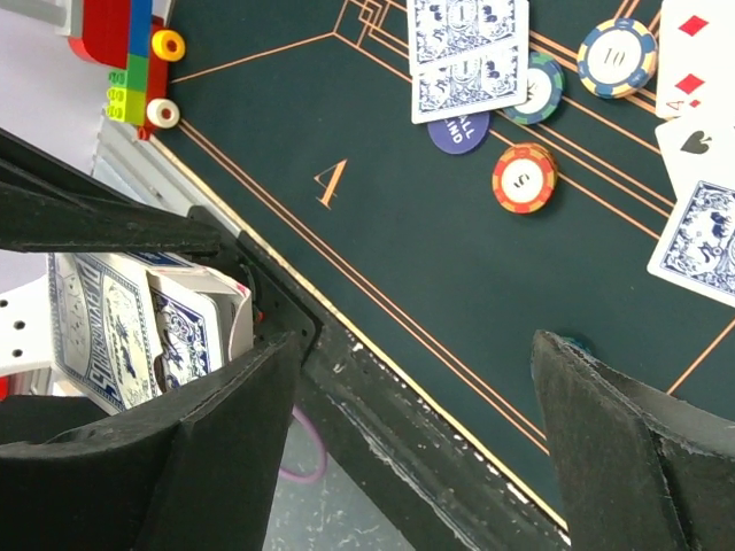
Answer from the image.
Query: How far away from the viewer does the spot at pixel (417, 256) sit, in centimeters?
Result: approx. 37.5 centimeters
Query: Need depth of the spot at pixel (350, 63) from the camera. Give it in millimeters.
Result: approx. 392 millimeters
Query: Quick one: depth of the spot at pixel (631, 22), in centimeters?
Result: approx. 25.3 centimeters
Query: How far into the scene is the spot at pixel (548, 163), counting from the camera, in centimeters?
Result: approx. 29.0 centimeters
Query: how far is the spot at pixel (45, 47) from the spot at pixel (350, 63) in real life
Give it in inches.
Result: approx. 13.5 inches
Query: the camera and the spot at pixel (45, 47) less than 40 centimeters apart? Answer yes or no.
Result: no
